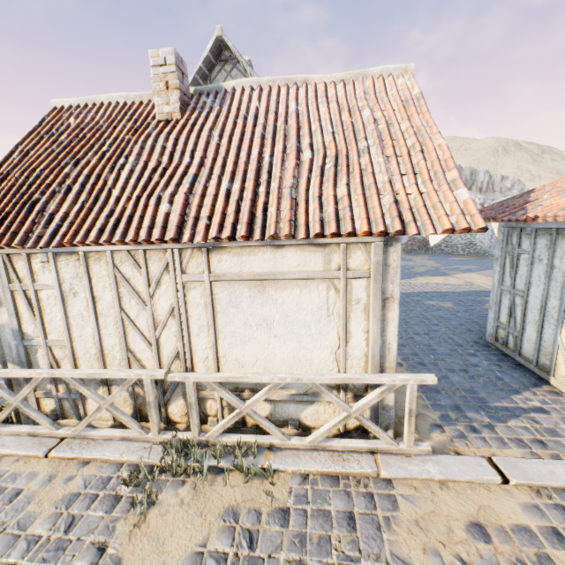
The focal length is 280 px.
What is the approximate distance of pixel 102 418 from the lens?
4512 millimetres

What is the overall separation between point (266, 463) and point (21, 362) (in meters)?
4.09

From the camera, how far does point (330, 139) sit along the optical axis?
14.8 feet

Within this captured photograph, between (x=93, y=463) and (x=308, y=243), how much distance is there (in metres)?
4.19

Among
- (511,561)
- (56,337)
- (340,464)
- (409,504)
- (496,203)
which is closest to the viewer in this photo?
(511,561)

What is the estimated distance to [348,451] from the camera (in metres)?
3.83

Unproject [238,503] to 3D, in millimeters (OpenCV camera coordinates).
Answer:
(-500, 2530, 3232)

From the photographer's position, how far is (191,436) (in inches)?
153

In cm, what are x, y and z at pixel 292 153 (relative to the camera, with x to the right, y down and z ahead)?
(16, -201, 439)

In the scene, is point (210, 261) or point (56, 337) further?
point (56, 337)

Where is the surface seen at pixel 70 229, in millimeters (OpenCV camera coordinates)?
(-3018, -759, 4016)

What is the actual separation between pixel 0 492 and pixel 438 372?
7150 mm

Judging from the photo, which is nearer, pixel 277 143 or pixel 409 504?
pixel 409 504

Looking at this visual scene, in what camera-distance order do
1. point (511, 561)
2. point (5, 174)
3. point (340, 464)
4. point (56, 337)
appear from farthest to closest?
point (5, 174) > point (56, 337) > point (340, 464) > point (511, 561)

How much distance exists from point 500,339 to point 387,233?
17.8ft

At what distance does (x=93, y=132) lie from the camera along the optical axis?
545cm

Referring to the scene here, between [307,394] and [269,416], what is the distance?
2.24 ft

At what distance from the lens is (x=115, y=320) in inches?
163

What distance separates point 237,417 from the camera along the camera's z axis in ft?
12.6

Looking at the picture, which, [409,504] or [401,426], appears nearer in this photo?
[409,504]

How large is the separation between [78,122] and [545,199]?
30.0 ft

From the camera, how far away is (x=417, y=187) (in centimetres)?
371

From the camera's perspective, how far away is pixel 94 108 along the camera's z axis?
6.19 m
